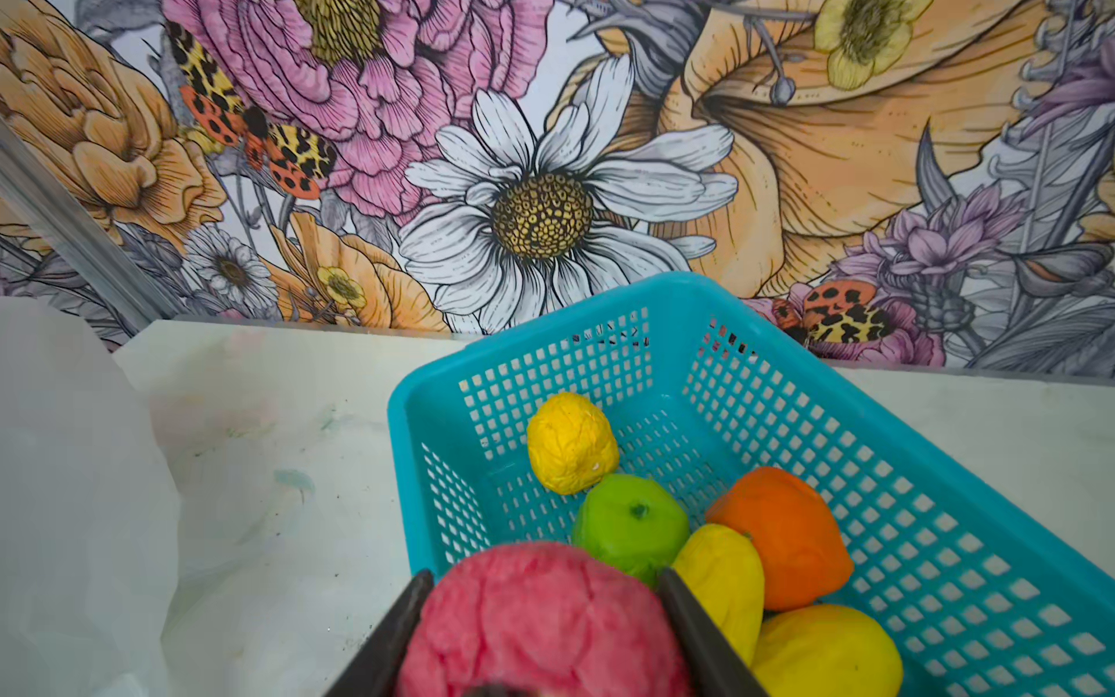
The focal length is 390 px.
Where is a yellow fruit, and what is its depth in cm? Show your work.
Pixel: (571, 441)
Edge pixels: (531, 461), (608, 423)
Size in the image = √((608 - 531)² + (461 - 423)²) = 86 px
Physical size ≈ 6.2 cm
Distance from the camera = focal length · physical size / size in the image = 390 · 6.2 / 86 = 28.1 cm
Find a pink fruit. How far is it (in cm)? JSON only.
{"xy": [536, 620], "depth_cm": 6.6}
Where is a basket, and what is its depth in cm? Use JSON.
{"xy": [718, 400], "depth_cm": 31.4}
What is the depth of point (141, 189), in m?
0.47
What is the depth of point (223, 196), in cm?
44.8
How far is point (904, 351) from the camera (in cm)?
38.2
